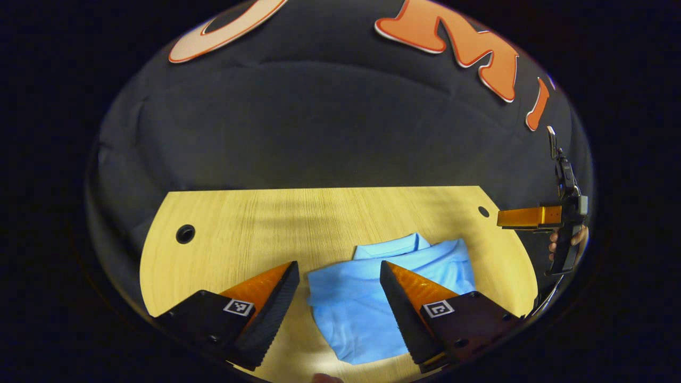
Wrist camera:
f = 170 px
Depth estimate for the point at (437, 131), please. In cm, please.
26.5 centimetres
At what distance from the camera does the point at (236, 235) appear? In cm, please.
28.4 centimetres
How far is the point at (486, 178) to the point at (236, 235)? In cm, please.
77.0 centimetres
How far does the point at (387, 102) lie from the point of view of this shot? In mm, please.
214 millimetres
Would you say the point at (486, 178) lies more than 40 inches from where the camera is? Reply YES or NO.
NO
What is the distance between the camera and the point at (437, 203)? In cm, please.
43.0 centimetres
